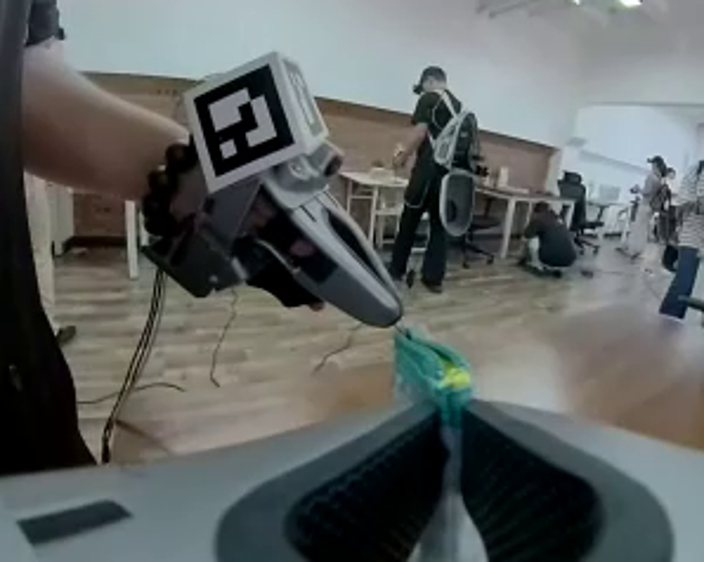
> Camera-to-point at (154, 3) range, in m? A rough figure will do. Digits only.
2.3
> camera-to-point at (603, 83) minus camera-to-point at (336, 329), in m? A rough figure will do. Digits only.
1.2
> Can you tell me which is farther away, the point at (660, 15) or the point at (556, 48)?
point at (556, 48)
